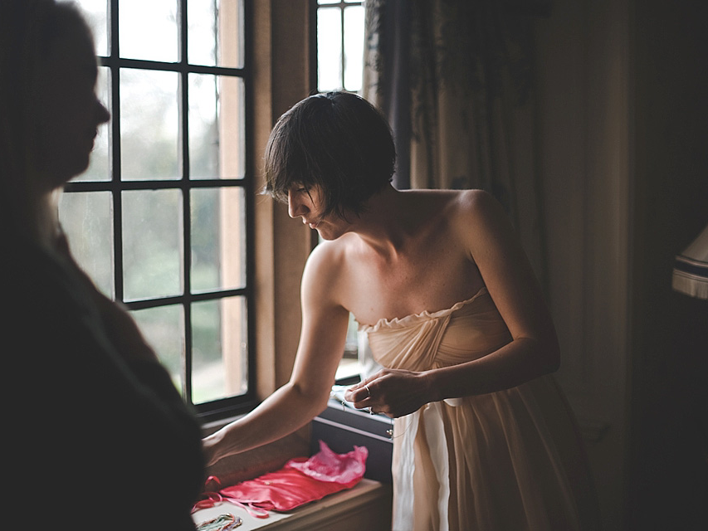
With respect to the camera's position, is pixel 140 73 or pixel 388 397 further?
pixel 140 73

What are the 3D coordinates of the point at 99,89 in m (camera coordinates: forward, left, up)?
(0.82, 0.30, 0.21)

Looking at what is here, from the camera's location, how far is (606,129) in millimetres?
2392

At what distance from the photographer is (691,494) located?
2663 millimetres

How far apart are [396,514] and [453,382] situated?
1.50ft

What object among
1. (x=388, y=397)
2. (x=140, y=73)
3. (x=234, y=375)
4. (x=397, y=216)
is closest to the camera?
(x=388, y=397)

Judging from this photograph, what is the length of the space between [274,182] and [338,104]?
208mm

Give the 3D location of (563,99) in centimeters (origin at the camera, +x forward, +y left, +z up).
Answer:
(248, -74, 59)

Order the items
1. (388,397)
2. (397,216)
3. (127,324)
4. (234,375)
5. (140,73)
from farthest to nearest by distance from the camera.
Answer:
(234,375) > (140,73) > (397,216) > (388,397) > (127,324)

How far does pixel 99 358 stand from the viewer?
639mm

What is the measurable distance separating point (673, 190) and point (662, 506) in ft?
3.79

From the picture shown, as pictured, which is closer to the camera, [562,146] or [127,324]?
[127,324]

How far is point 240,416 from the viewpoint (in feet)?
6.95

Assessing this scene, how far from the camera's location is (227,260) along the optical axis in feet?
7.09

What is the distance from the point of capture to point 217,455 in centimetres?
154

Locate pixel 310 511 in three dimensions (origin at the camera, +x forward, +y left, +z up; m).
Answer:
(1.76, 0.11, -0.62)

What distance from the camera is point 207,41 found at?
6.63ft

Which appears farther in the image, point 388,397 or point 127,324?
point 388,397

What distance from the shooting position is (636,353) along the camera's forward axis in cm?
245

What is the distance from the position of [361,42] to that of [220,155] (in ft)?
2.03

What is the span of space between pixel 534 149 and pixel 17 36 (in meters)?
2.10

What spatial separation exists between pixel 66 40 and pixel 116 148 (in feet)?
3.69

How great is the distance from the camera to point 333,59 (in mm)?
2286
